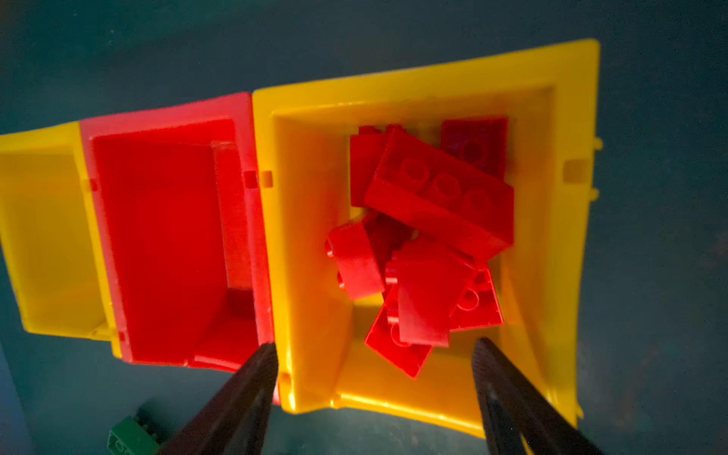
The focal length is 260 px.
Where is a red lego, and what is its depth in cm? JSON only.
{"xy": [474, 139], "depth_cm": 12.8}
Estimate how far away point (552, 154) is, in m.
0.08
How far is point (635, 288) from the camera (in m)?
0.14
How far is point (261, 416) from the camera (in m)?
0.08
